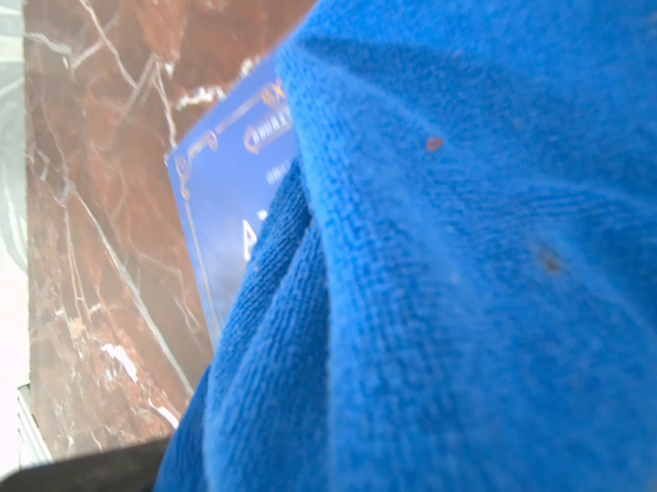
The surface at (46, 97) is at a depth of 23.4cm.
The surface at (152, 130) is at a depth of 15.7cm.
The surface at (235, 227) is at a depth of 12.5cm.
